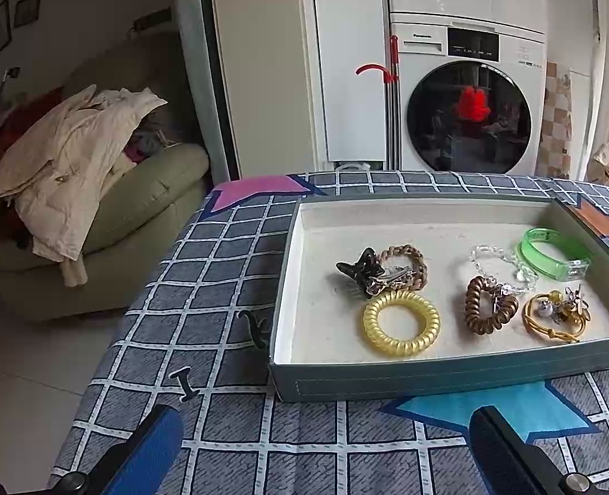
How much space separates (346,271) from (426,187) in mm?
230

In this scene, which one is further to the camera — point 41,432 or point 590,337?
point 41,432

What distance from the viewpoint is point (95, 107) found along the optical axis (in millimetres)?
1001

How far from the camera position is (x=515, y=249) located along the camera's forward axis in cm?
29.0

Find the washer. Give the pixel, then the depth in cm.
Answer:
[468,109], 111.7 cm

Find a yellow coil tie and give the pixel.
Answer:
(401, 323)

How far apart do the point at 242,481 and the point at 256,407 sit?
47mm

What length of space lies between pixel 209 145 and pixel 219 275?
914 millimetres

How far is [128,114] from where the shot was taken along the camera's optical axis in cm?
94.4

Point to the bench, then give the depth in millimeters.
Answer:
(299, 486), 142 millimeters

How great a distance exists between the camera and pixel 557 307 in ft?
0.679

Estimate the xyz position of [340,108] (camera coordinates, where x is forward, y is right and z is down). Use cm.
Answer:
(126.2, 12.8, -54.0)

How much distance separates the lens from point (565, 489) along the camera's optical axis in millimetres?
45

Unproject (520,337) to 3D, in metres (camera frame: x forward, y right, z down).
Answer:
(0.200, 0.149, 0.057)

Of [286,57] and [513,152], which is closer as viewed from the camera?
[286,57]

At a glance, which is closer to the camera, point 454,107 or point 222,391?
point 222,391

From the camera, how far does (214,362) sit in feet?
0.734

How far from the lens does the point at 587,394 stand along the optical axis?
15.2 centimetres

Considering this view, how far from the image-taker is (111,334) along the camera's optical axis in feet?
3.472

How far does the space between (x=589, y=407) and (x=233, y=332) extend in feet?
0.831
